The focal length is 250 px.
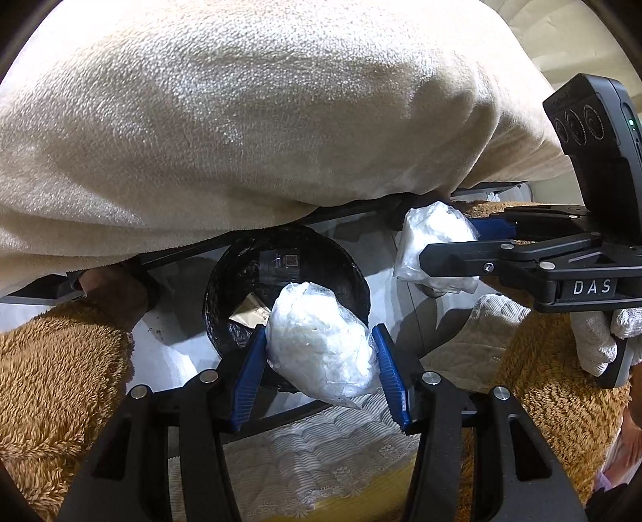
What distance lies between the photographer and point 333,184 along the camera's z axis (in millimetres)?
156

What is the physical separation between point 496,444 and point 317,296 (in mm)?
86

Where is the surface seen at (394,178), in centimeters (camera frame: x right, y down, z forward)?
(5.8, -7.4, 18.6)

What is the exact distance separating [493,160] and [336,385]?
0.276 meters

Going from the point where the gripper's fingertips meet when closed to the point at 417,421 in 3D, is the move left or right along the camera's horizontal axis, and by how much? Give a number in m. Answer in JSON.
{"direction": "right", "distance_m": 0.028}

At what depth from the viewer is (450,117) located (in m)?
0.109

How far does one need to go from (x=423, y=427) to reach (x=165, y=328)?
19.14 inches

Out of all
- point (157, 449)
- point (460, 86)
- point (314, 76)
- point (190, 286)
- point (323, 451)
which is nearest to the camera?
point (157, 449)

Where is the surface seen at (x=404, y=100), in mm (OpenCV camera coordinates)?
(37, -77, 90)

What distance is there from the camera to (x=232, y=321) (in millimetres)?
407

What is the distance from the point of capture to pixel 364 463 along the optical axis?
21.9 cm

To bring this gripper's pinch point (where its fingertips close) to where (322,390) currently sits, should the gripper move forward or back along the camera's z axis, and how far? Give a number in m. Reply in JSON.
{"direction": "back", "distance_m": 0.037}

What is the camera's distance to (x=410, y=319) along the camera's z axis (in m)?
0.583

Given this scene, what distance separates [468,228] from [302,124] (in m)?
0.105

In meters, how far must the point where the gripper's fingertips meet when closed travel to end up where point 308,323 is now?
0.037

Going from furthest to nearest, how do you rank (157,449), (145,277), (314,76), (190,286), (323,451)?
(190,286) > (145,277) > (323,451) > (314,76) > (157,449)

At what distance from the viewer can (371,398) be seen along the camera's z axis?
0.352 metres

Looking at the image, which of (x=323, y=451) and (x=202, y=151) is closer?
(x=202, y=151)

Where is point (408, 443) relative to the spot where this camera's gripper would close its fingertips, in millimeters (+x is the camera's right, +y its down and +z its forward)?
(103, 175, 100)

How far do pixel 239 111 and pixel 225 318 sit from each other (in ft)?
1.245

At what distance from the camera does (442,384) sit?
6.8 cm

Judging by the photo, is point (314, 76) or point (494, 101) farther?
point (494, 101)

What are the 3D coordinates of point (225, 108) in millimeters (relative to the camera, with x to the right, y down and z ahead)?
(-32, -52, 64)

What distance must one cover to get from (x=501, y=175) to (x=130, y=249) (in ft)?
1.330

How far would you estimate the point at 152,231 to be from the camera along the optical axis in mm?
110

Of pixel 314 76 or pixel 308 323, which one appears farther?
pixel 308 323

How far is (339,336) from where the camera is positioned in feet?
0.318
